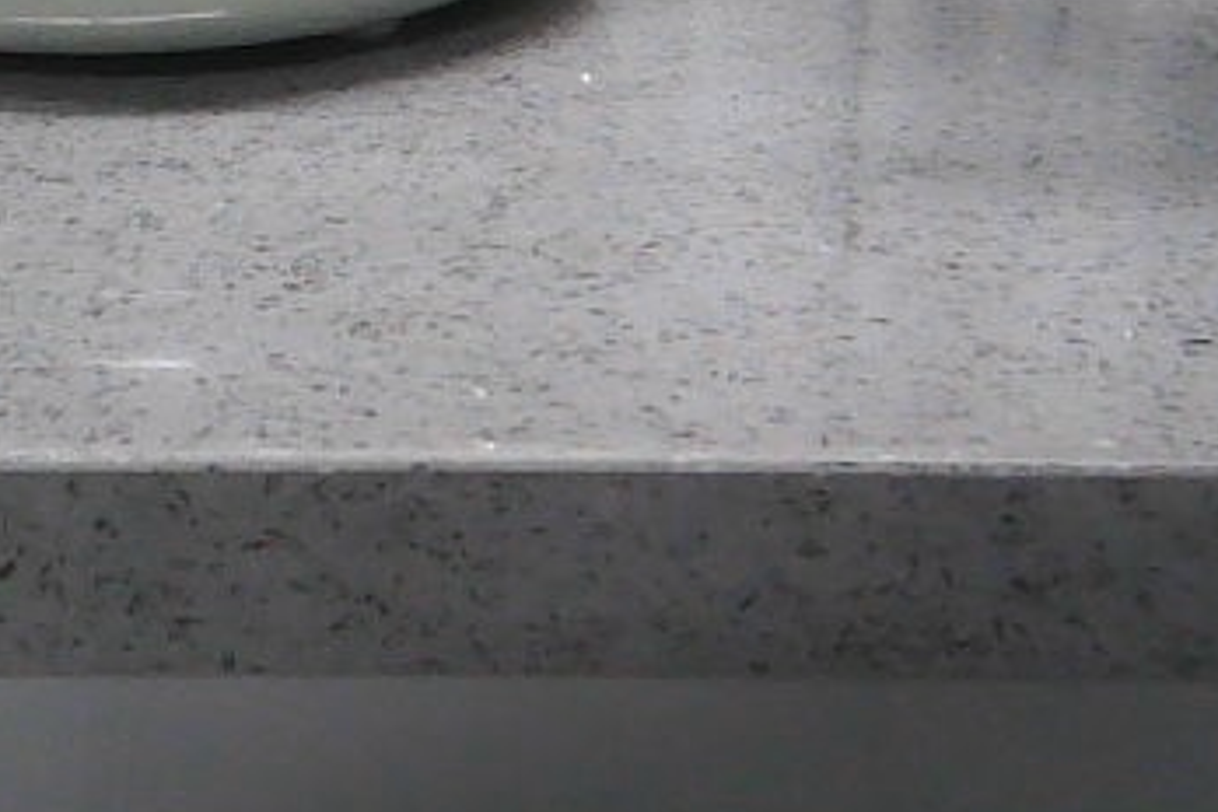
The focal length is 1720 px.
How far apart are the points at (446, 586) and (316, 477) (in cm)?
2.7
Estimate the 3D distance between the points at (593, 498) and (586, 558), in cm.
1.0
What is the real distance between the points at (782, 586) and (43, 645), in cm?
11.3
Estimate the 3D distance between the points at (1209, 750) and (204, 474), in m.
0.178
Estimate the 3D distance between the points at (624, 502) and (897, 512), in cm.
4.0
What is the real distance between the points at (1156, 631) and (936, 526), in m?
0.040
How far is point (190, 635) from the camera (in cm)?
26.2
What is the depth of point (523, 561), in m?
0.256
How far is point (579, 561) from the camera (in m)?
0.256
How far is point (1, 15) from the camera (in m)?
0.357
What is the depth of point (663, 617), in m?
0.260
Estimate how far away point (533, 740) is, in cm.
29.4
